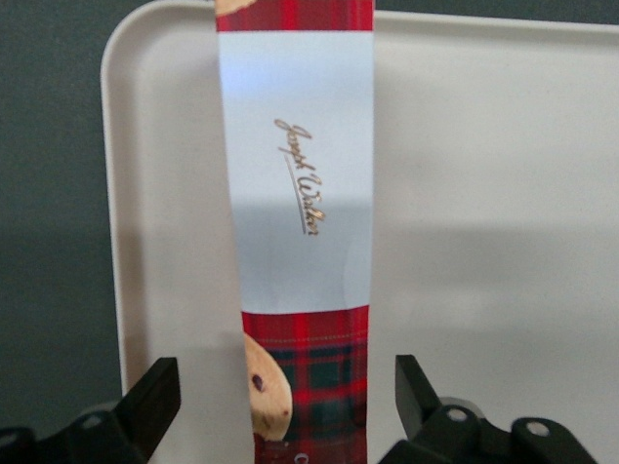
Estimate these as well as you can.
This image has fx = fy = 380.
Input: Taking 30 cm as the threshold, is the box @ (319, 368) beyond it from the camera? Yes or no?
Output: No
